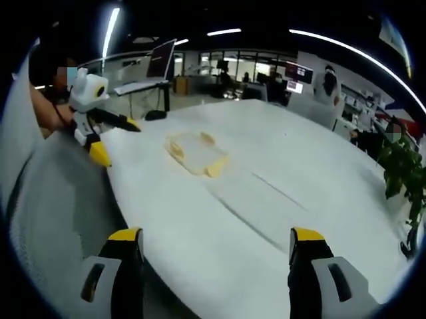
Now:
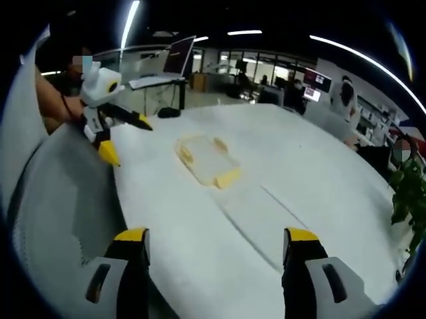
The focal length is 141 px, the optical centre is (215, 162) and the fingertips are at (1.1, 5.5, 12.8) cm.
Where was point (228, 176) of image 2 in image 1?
[217, 165]
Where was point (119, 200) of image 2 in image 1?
[114, 197]
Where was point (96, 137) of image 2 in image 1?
[87, 140]
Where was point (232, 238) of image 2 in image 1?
[229, 222]
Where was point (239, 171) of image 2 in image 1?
[228, 159]
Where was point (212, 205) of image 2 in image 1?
[204, 192]
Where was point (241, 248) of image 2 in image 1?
[240, 230]
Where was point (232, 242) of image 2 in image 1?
[230, 225]
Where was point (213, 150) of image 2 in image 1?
[200, 144]
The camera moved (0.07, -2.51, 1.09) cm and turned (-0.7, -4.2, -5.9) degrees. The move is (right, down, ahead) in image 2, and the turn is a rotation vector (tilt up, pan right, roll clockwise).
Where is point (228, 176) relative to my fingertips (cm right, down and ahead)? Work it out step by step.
Match in image 1: (217, 165)
Lens distortion: small
With the camera's turn undone = (217, 165) rotated by (0.7, 4.2, 5.9) degrees = (227, 164)
Shift in y = 164 - 176 = -12 px
Pixels from centre = 164 - 162 = 2 px
Depth = (focal length · move down - pixels from centre · move ahead) / shift = (141 · (-2.51) - 2 · 1.09) / (-12) = (-353.91 - 2.18) / (-12) = -356.09 / (-12) = 29.7 cm
Right of the camera ≈ 2.8 cm
Down from the camera ≈ 2.8 cm
From the fingertips = (right, down, depth) - fingertips = (2.8, 2.8, 29.7) - (1.1, 5.5, 12.8) = (1.7, -2.7, 16.9) cm
Would the fingertips close on that exact spot? no
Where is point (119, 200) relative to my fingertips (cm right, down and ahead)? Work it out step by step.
Match in image 1: (114, 197)
Lens distortion: too large to triangulate
Estimated depth ≈ 21.8 cm
Right of the camera ≈ -18.3 cm
Down from the camera ≈ 7.2 cm
From the fingertips = (right, down, depth) - fingertips = (-18.3, 7.2, 21.8) - (1.1, 5.5, 12.8) = (-19.4, 1.7, 9.0) cm
Would the fingertips close on that exact spot? no
